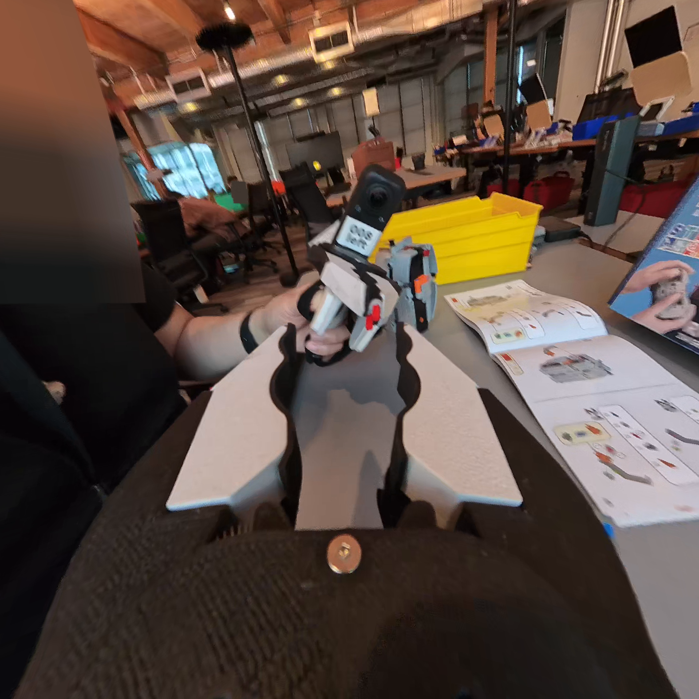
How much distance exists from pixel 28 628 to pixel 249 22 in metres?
7.447

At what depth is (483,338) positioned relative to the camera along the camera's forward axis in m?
0.345

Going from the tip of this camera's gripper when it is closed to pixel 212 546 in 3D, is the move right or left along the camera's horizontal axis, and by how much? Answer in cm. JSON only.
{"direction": "left", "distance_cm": 2.2}

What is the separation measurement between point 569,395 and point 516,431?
0.784ft

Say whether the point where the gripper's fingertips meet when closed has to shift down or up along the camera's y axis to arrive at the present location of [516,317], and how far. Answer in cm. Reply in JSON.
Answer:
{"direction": "up", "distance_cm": 2.6}

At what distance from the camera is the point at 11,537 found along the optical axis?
176mm

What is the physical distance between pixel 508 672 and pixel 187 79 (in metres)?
7.161

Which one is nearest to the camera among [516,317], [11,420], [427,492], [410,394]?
[427,492]

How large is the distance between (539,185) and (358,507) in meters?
3.985

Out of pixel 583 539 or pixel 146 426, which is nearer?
pixel 583 539

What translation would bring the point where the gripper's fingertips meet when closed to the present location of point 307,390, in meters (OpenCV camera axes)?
(-0.049, 0.062, 0.201)

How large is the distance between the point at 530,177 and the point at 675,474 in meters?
4.003

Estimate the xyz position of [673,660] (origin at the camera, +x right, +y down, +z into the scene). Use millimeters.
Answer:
(145, 140, 132)

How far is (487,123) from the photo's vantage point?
3.883 meters

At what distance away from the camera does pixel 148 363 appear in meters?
0.303

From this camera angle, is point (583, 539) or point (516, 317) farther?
point (516, 317)

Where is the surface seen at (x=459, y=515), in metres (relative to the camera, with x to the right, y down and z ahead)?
(0.024, 0.036, 0.063)

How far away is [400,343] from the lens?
4.85 inches

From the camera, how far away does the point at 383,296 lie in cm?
19.9

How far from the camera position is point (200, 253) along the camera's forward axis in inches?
122.83

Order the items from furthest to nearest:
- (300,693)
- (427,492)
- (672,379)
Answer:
1. (672,379)
2. (427,492)
3. (300,693)

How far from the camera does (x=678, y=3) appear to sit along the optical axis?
406.2 cm

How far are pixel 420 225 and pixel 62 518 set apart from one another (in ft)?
2.301

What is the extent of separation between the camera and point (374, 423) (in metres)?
0.287

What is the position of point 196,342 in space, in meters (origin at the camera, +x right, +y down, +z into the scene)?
(-0.212, -0.010, 0.407)

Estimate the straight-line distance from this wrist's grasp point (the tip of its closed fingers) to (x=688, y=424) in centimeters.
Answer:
27.1

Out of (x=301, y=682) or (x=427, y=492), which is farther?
(x=427, y=492)
